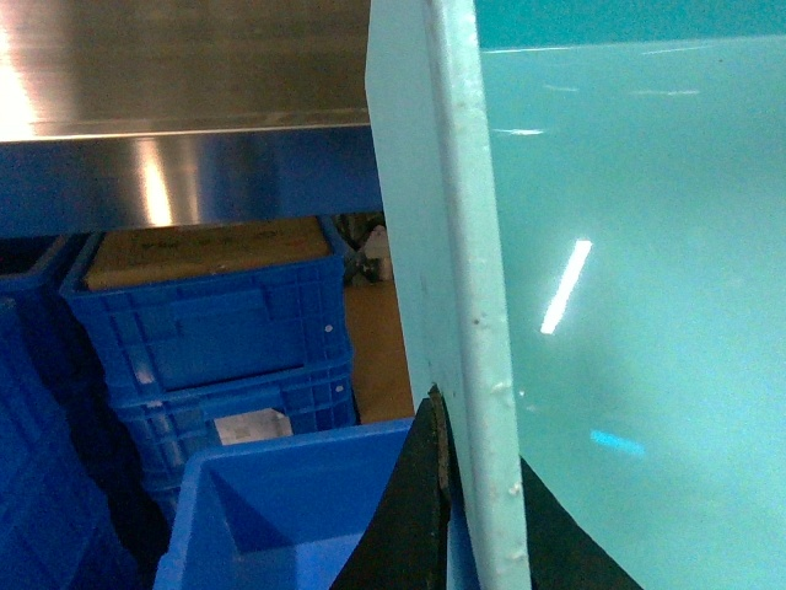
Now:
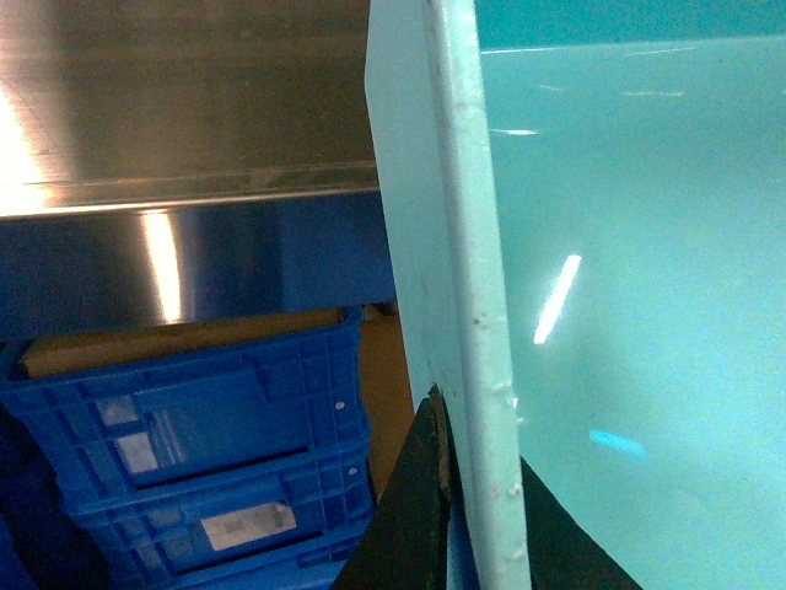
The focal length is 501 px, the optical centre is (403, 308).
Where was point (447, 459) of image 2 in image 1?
on the gripper
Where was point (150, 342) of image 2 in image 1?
[180, 267]
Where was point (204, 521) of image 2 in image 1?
[217, 422]
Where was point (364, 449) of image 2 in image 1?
[348, 367]
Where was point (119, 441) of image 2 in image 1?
[155, 346]
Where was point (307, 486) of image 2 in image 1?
[302, 397]
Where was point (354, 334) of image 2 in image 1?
[339, 267]
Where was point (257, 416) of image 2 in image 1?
[262, 331]
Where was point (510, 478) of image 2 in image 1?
on the gripper
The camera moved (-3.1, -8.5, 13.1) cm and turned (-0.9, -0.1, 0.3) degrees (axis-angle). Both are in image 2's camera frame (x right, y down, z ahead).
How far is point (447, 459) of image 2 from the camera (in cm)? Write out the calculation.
Same point in image 1: it moves with the camera, so can't triangulate
Depth by eye ≈ 8.3 cm
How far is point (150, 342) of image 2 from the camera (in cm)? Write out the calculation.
Same point in image 1: (180, 267)
Lens distortion: small
Without the rotation = (180, 267) rotated by (0.9, 0.1, -0.3) degrees = (181, 260)
Parallax in y = 260 − 342 = -82 px
Pixels from centre = 260 − 308 = -48 px
Depth = (focal length × move down − pixels from centre × move ahead) / parallax = (501 × (-8.5) − (-48) × 13.1) / (-82) = (-4258.5 − (-628.8)) / (-82) = -3629.7 / (-82) = 44.3 cm
